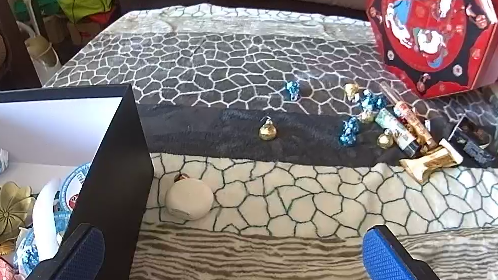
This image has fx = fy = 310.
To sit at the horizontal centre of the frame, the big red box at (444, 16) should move left.
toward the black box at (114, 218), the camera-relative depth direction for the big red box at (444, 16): closer
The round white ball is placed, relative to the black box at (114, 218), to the right in this shot.
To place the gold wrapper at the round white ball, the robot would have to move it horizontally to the left in the image.
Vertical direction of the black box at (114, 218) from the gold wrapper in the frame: down
